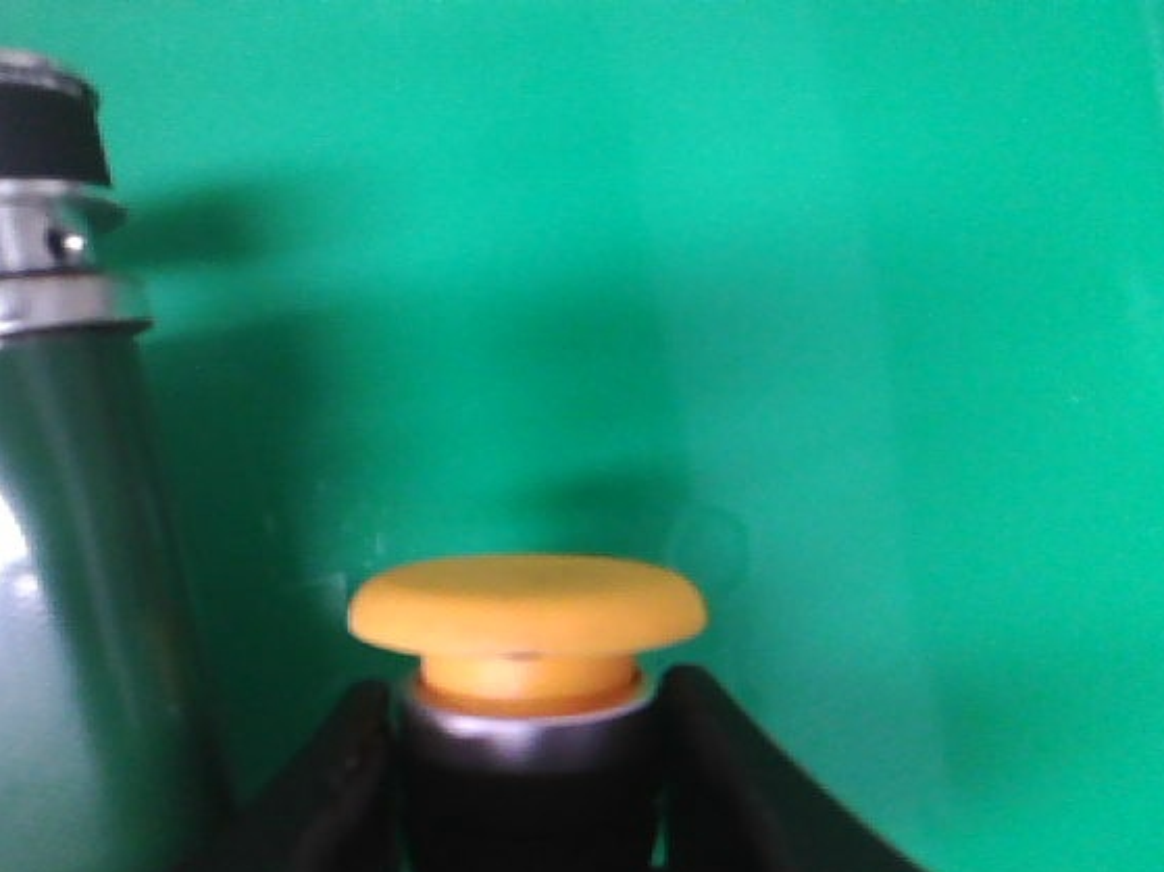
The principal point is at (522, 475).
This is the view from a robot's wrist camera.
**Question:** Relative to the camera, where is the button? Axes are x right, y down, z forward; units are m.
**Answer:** 0.000, 0.013, 0.101

